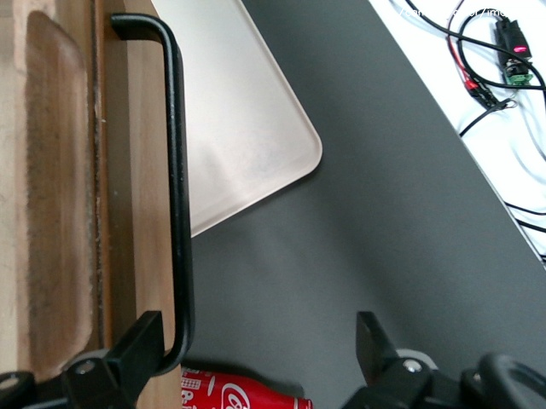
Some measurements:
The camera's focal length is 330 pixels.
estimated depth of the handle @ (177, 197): 152 mm.
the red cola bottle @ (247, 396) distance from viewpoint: 367 mm.
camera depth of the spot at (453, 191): 411 mm.
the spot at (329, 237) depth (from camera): 409 mm.
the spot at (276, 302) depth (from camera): 405 mm.
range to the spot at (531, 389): 88 mm.
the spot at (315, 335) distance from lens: 403 mm.
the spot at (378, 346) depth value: 109 mm.
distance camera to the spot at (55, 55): 132 mm.
